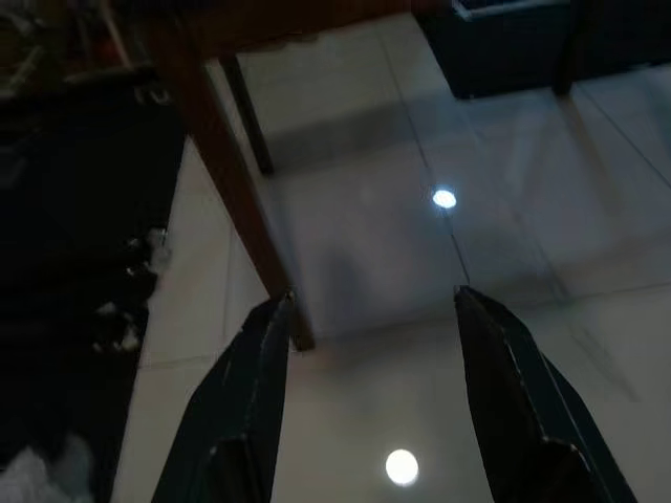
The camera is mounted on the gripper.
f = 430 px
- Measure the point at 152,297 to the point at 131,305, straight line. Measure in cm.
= 8.4
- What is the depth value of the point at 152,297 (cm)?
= 104.0
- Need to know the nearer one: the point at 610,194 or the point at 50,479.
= point at 50,479
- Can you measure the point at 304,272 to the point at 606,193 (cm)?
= 73.9
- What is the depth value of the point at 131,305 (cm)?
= 95.7
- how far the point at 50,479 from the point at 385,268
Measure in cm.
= 75.4
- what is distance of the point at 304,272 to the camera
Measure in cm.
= 101.0
